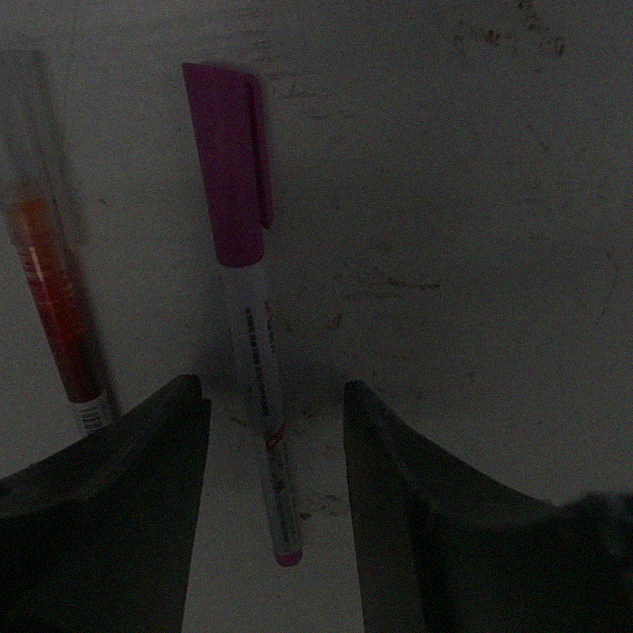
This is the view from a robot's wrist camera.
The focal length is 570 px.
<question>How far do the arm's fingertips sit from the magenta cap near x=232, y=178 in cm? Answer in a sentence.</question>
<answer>The fingertips are 5.7 centimetres from the magenta cap near x=232, y=178.</answer>
